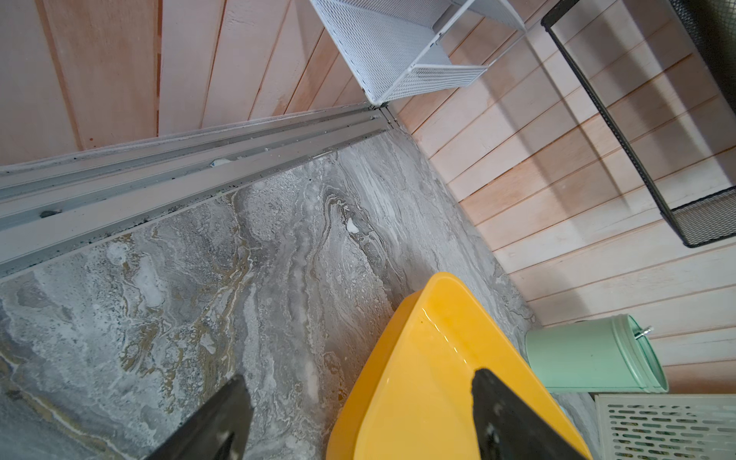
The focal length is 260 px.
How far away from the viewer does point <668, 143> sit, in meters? Approximately 0.386 m.
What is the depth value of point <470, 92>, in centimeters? 49.9 cm from the camera.
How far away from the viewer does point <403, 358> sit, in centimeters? I'd estimate 30.1 cm.
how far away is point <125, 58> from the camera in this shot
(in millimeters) That's 210 mm.
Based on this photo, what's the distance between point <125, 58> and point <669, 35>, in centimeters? 63.3 cm
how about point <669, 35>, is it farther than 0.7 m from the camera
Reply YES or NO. NO
